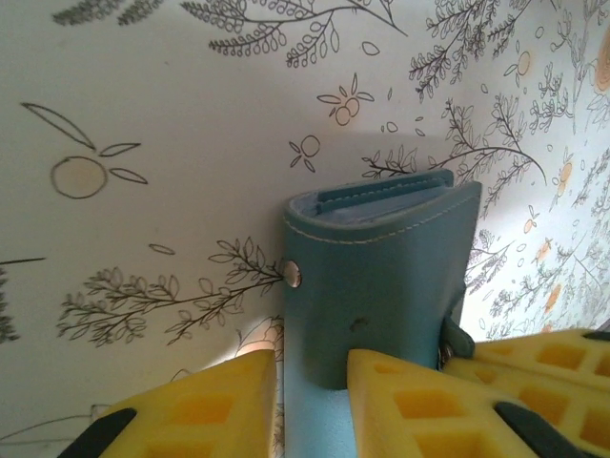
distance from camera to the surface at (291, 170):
9.4 centimetres
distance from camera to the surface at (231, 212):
8.8 centimetres
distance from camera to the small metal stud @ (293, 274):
9.0 centimetres
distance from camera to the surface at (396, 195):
11.5 centimetres
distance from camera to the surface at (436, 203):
9.6 centimetres
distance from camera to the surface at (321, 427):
10.3 centimetres
